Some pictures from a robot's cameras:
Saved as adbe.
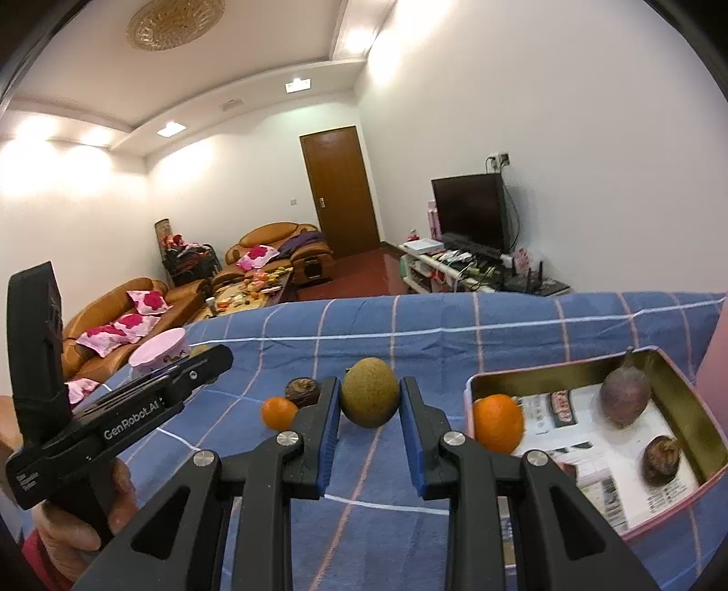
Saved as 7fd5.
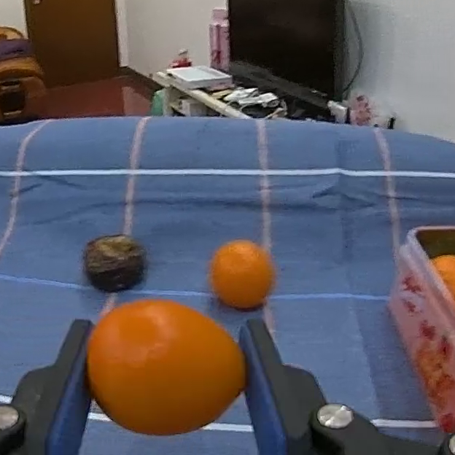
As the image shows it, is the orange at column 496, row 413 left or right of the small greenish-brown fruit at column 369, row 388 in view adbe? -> right
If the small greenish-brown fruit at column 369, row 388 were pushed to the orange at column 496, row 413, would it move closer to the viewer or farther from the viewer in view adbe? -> farther
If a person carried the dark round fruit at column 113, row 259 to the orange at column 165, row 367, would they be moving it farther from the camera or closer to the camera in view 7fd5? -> closer
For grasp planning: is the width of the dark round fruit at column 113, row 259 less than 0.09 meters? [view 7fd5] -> yes
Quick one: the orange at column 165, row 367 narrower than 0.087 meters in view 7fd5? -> yes
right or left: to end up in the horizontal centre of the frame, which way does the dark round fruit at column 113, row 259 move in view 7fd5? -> right
